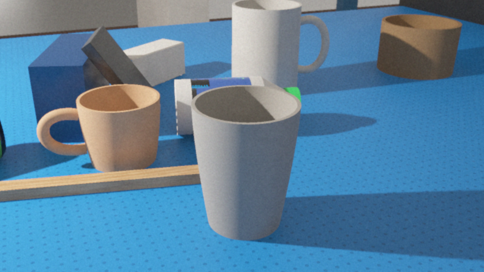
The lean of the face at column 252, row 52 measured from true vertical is 0 deg.
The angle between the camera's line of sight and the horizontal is 25 deg.
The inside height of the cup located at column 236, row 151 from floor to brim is 85mm.
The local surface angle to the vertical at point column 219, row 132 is 3 deg.
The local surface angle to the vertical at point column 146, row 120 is 3 deg.
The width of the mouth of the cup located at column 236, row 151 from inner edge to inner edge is 68mm.
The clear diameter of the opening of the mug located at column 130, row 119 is 66mm.
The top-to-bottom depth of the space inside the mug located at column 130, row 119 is 56mm.
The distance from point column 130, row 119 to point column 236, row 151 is 132mm.
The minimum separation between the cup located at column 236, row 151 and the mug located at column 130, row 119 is 74mm.
